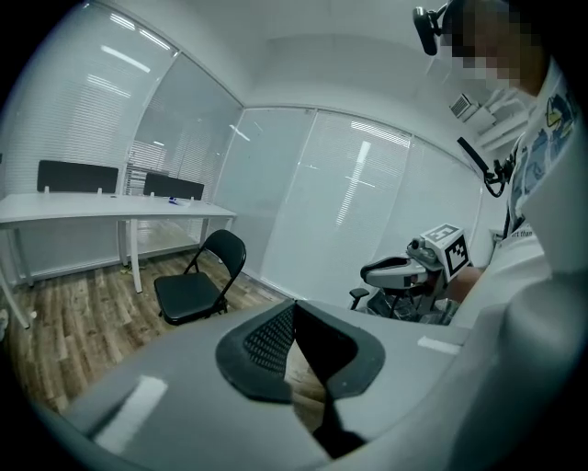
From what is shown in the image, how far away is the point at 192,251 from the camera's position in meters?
1.829

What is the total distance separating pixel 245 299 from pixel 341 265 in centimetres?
111.4

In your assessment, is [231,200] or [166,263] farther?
[231,200]

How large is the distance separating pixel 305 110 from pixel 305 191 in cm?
110.1

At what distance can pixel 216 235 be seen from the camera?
0.927m

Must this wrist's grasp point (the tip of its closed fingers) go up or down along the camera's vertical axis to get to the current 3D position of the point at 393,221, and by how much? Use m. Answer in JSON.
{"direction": "up", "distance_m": 0.181}

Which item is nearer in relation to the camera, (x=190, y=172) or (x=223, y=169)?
(x=190, y=172)

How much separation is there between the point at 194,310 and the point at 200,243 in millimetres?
1676

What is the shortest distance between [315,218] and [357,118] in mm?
1328

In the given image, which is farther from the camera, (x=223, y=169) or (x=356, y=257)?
(x=223, y=169)

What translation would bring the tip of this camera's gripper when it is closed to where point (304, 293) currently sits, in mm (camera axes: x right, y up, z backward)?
(148, -699, -1516)

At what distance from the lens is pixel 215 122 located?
1.432 m

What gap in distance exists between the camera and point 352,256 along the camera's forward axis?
1.422m

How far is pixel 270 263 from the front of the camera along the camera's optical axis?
68.00 inches

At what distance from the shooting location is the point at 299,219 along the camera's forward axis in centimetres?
156.7

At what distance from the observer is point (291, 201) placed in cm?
157.7

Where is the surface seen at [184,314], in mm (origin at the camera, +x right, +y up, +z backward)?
(-572, -430, -561)

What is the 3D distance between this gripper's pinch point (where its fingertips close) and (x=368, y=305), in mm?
1373

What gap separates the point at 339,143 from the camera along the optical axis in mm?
1362

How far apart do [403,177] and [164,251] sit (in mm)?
3049

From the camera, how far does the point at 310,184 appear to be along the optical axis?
1499 millimetres

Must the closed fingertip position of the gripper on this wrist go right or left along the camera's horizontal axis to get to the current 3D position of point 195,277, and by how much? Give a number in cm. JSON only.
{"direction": "left", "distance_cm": 71.6}

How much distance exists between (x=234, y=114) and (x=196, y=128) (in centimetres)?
69.8

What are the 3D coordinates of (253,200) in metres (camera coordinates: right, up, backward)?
(-0.504, 0.431, -1.729)

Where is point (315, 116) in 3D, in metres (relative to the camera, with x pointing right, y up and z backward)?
(0.291, 1.440, -1.389)
